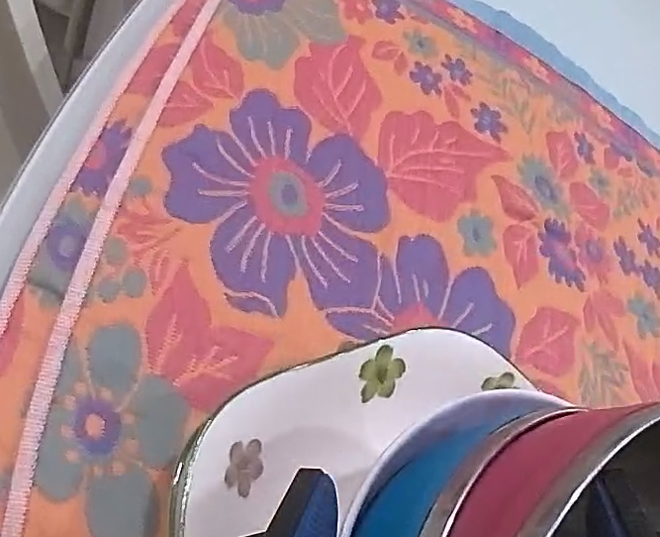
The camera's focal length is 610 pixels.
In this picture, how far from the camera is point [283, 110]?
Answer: roughly 30.3 cm
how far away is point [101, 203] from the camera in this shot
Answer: roughly 23.5 cm
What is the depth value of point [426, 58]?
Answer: roughly 38.4 cm
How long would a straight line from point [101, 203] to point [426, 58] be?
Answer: roughly 24.1 cm
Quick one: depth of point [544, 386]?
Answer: roughly 29.8 cm
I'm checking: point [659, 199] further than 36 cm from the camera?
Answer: yes
